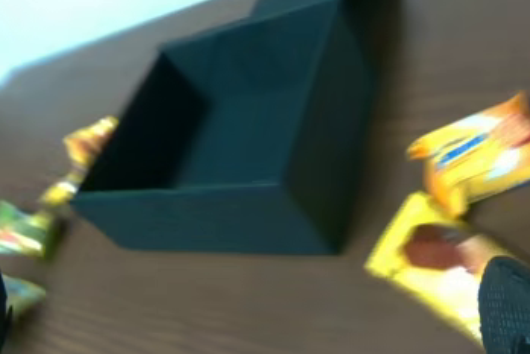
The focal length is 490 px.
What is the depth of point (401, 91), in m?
0.386
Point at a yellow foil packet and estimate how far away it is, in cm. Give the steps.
Pixel: (430, 256)
Endpoints: (422, 303), (470, 229)
Span in the image = sqrt((470 - 422)^2 + (303 - 229)^2) = 88 px
Physical span ≈ 4.6 cm
Distance = focal length * physical span / span in the image = 490 * 4.6 / 88 = 25.6 cm
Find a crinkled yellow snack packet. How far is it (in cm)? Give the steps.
Pixel: (488, 152)
Endpoints: (478, 112), (511, 187)
Span in the image = sqrt((511 - 478)^2 + (187 - 112)^2) = 82 px
Physical span ≈ 5.0 cm
Distance = focal length * physical span / span in the image = 490 * 5.0 / 82 = 29.9 cm
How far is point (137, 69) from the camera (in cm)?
69.8
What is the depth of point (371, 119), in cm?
38.2
